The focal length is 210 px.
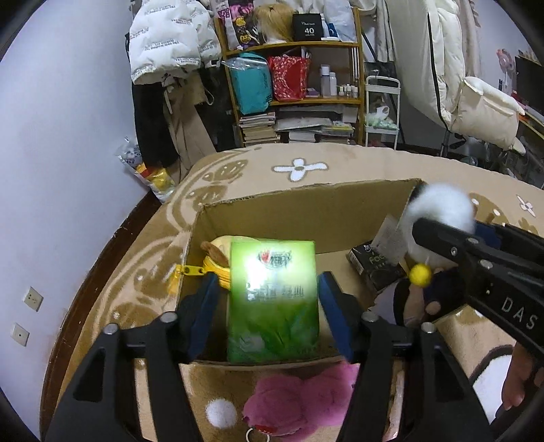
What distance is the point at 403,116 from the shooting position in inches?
41.50

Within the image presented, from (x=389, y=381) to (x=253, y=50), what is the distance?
1.184m

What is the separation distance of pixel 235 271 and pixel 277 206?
0.345ft

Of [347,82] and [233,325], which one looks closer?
[233,325]

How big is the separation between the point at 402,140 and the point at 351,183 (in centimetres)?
140.9

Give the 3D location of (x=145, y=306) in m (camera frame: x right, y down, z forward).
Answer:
(-0.179, 0.122, 0.246)

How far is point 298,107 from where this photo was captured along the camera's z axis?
40.08 inches

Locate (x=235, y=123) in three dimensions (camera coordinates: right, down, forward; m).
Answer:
(-0.190, -0.549, 1.073)

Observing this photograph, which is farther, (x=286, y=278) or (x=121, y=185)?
(x=121, y=185)

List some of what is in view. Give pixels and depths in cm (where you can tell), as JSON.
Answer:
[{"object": "cluttered shelf", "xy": [299, 85], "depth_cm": 89.8}, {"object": "cardboard box", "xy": [306, 211], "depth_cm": 21.2}, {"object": "tan patterned carpet", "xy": [340, 163], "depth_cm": 42.7}, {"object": "pink plush", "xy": [299, 405]}, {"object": "black packet", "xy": [372, 269], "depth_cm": 21.3}, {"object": "green tissue pack", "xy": [274, 299], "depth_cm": 10.9}]

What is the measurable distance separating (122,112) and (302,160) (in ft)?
3.491

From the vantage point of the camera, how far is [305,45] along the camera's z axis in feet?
2.452

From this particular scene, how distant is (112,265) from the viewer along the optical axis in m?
0.894

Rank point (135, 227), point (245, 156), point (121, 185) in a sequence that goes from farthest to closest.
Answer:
point (135, 227)
point (121, 185)
point (245, 156)

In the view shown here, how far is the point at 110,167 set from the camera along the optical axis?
851 millimetres

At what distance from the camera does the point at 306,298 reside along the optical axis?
0.110 meters

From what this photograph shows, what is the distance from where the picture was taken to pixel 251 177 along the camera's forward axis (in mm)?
422

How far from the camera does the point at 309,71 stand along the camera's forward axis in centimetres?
95.0
